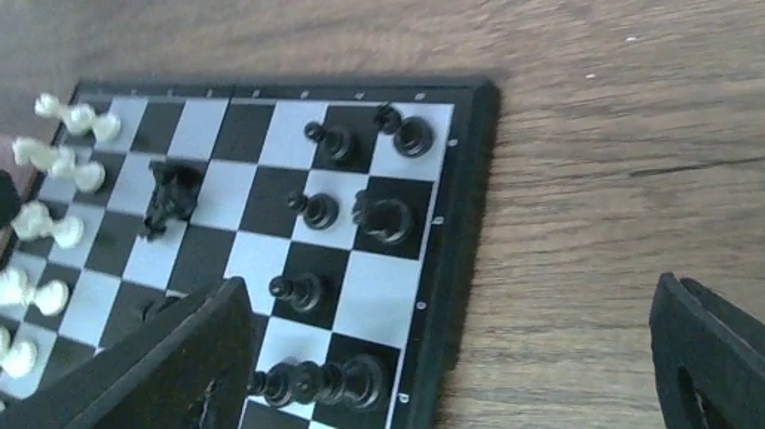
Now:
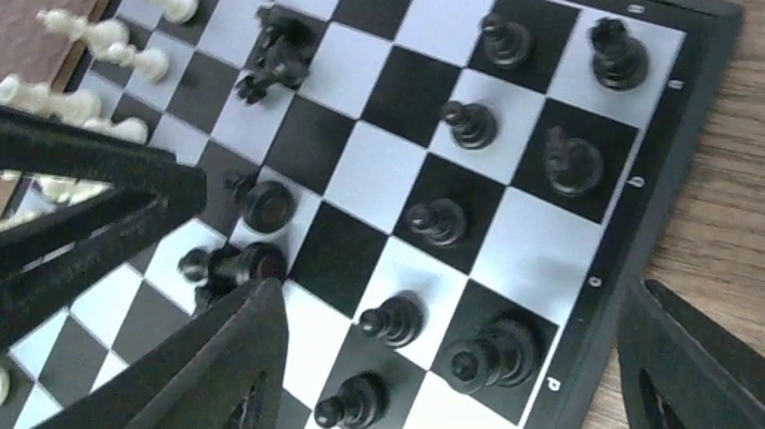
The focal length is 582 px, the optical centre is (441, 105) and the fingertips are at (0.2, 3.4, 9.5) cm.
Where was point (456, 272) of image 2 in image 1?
[322, 330]
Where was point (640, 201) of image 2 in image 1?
[442, 233]
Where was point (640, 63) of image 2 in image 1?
[425, 133]
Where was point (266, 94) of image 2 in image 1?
[165, 230]
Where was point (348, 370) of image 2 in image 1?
out of view
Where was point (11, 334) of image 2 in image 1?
out of view
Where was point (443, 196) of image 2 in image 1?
[305, 272]
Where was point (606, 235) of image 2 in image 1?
[424, 267]
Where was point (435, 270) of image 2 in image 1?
[307, 334]
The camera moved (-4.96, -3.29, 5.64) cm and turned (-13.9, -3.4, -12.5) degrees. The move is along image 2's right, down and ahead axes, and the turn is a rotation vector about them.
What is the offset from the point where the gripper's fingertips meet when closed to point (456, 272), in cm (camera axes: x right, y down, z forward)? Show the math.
Match in image 1: (322, 330)
Lens distortion: small
Corrected for the turn = (322, 330) rotated by (13.9, 3.4, 12.5) degrees = (335, 154)
Disparity in x = 335 − 456 = -121 px
Pixels from centre = 335 − 441 = -106 px
Depth = (focal length × move right − pixels from centre × move ahead) ÷ disparity = (582 × (-4.96) − (-106) × 5.64) ÷ (-121) = (-2886.72 − (-597.84)) ÷ (-121) = -2288.88 ÷ (-121) = 18.9 cm
Right of the camera = (x − centre x) × depth ÷ focal length = (456 − 441) × 18.9 ÷ 582 = 0.5 cm
Down from the camera = (y − centre y) × depth ÷ focal length = (272 − 105) × 18.9 ÷ 582 = 5.4 cm
From the fingertips = (right, down, depth) − fingertips = (0.5, 5.4, 18.9) − (0.2, 3.4, 9.5) = (0.3, 2.0, 9.4) cm
Between the fingers? no
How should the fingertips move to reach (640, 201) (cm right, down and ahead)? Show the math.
Match in image 1: (442, 233)
Lens distortion: small
Corrected for the turn = (442, 233) rotated by (13.9, 3.4, 12.5) degrees = (464, 92)
Disparity in x = 464 − 640 = -176 px
Pixels from centre = 464 − 441 = 23 px
Depth = (focal length × move right − pixels from centre × move ahead) ÷ disparity = (582 × (-4.96) − 23 × 5.64) ÷ (-176) = (-2886.72 − 129.72) ÷ (-176) = -3016.44 ÷ (-176) = 17.1 cm
Right of the camera = (x − centre x) × depth ÷ focal length = (640 − 441) × 17.1 ÷ 582 = 5.8 cm
Down from the camera = (y − centre y) × depth ÷ focal length = (201 − 105) × 17.1 ÷ 582 = 2.8 cm
From the fingertips = (right, down, depth) − fingertips = (5.8, 2.8, 17.1) − (0.2, 3.4, 9.5) = (5.6, -0.6, 7.6) cm
Between the fingers? no
